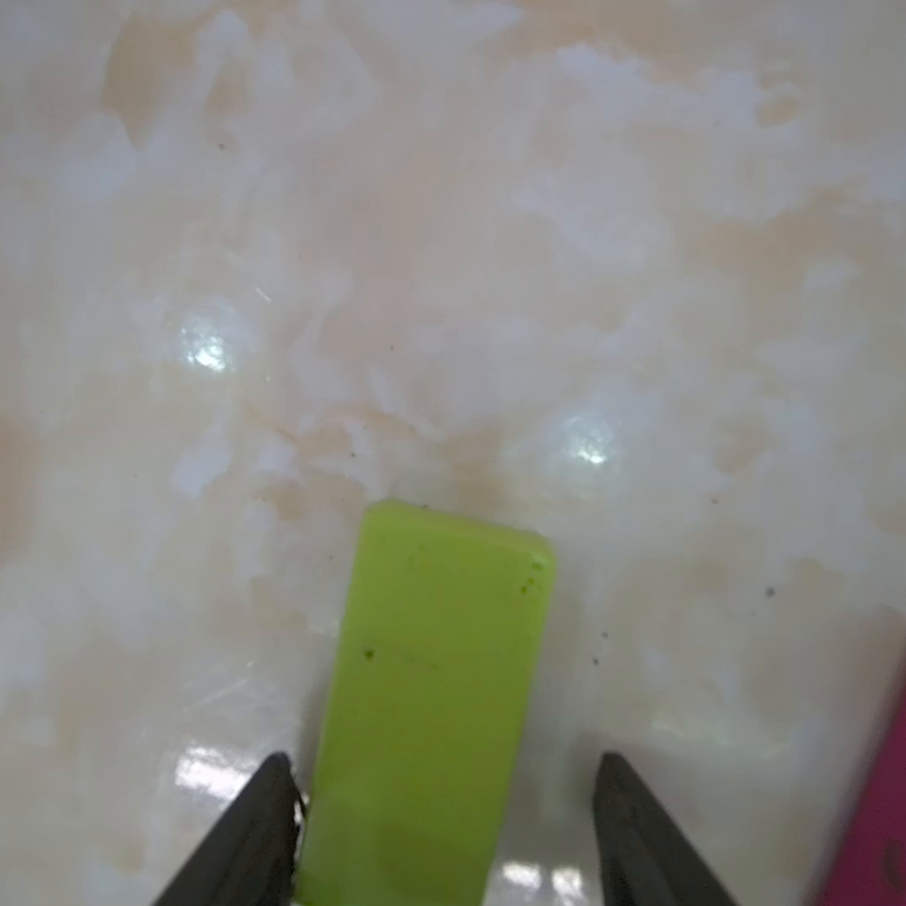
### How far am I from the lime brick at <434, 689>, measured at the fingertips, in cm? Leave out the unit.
2.8

